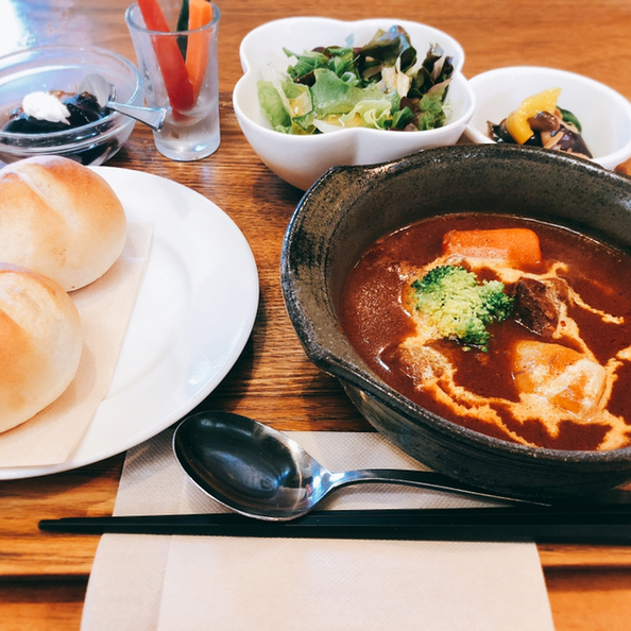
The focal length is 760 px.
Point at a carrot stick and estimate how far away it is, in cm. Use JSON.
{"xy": [495, 245], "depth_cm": 34.5}
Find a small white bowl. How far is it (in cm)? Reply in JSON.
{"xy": [347, 140], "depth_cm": 34.9}
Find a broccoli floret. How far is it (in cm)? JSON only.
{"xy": [461, 304], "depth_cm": 30.7}
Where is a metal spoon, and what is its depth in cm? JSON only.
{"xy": [272, 470], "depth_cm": 28.2}
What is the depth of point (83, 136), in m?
0.397
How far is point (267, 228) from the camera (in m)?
0.387
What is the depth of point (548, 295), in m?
0.313
